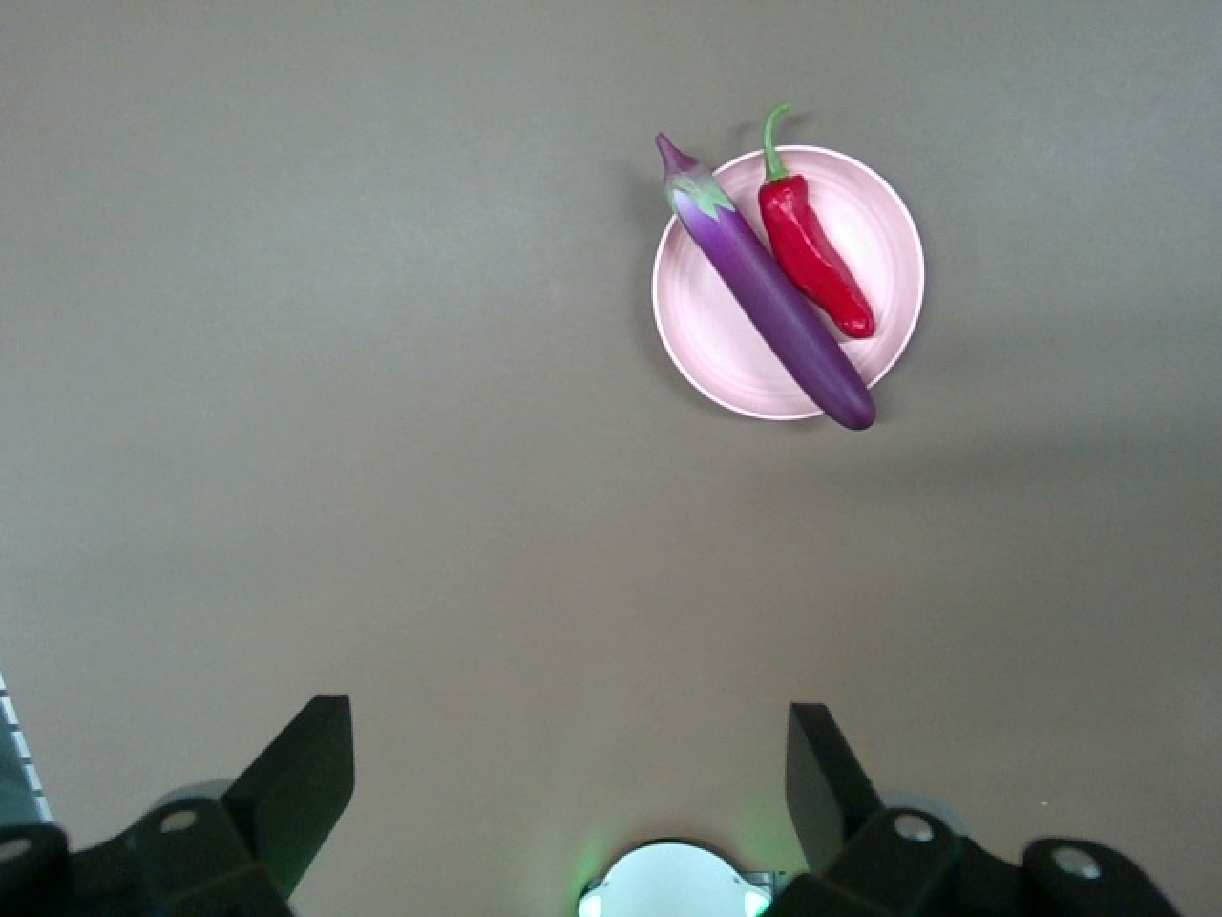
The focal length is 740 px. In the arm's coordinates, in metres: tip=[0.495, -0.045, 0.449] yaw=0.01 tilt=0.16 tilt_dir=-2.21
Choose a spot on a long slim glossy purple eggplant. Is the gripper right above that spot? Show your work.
Long slim glossy purple eggplant: pixel (774, 304)
Where the gripper would land: (656, 424)
Error right in the image ≈ 0.087 m
Error up in the image ≈ 0.095 m
Image right, in the arm's axes = (cos(yaw), sin(yaw)) = (cos(0.01), sin(0.01)) = (1.000, 0.010)
Image up, in the arm's axes = (-sin(yaw), cos(yaw)) = (-0.010, 1.000)
Move = error right * image right + error up * image up = 0.087 * (1.000, 0.010) + 0.095 * (-0.010, 1.000) = (0.086, 0.096) m
Goal = tip + move = (0.495, -0.045) + (0.086, 0.096) = (0.581, 0.051) m
Distance to move = sqrt(0.086^2 + 0.096^2) = 0.129 m
Lined up (within 0.02 m)? 0.129 >= 0.02, so no
